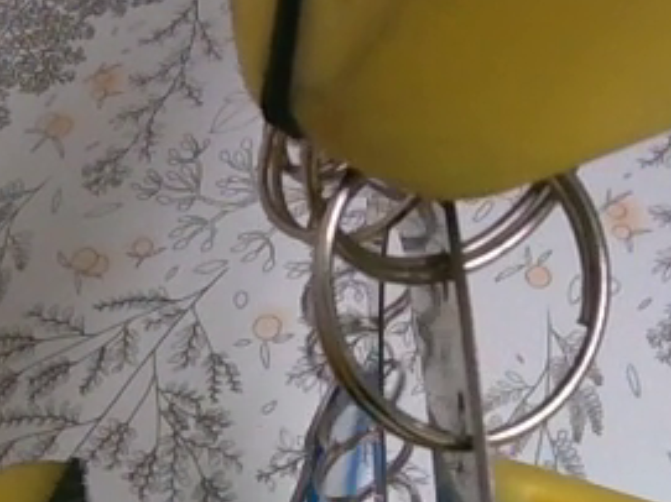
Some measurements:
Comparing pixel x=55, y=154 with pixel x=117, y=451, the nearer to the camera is pixel x=117, y=451.
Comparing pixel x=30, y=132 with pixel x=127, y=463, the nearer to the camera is pixel x=127, y=463.
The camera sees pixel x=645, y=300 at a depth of 12.5 inches.
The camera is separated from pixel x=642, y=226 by 13.2 inches.
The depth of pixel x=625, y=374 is 11.9 inches.
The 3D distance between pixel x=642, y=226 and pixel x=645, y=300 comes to 1.2 inches.
